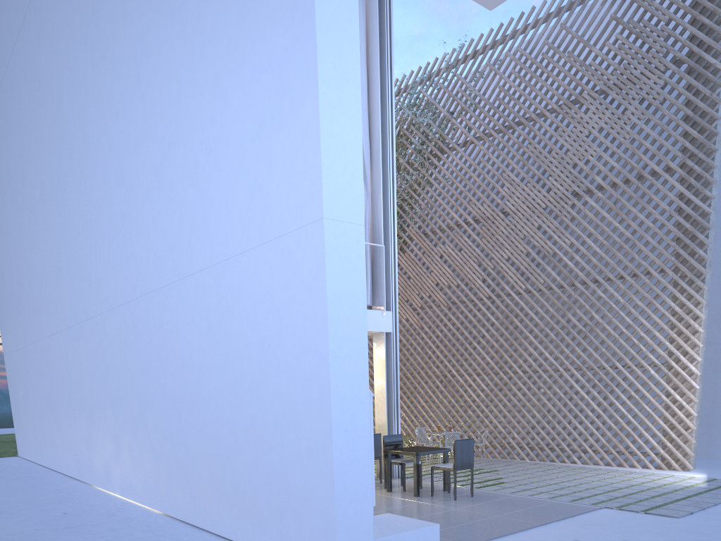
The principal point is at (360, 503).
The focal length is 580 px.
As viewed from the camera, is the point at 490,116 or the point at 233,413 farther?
the point at 490,116

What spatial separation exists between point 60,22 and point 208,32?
8.17ft

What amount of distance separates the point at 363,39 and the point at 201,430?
11.3ft

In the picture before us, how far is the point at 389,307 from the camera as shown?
4.78 m

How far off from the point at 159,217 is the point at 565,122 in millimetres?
5303

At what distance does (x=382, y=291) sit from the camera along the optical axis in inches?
185

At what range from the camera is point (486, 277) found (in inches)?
236

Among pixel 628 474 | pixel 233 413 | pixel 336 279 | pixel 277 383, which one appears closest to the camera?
pixel 336 279

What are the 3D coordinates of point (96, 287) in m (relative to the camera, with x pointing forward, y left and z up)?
(4.28, 1.95, 1.59)

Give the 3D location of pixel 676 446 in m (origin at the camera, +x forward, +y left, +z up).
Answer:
(5.06, -2.76, 0.50)

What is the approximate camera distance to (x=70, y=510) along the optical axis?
13.5 feet

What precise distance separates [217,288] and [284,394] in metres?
0.77

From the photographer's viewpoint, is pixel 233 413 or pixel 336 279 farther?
pixel 233 413

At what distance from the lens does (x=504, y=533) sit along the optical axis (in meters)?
3.05

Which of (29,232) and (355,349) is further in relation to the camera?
(29,232)

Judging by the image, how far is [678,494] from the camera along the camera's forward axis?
3.93 meters

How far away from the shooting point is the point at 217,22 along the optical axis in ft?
8.07

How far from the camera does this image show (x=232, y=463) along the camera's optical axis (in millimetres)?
2958

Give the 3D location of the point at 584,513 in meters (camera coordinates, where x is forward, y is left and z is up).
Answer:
(3.49, -1.35, -0.06)

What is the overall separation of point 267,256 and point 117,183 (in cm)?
194

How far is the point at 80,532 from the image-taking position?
3.41 meters

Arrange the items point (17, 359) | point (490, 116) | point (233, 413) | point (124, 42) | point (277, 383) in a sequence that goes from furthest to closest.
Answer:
point (17, 359) > point (490, 116) > point (124, 42) > point (233, 413) > point (277, 383)

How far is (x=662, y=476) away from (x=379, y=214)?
3.09 metres
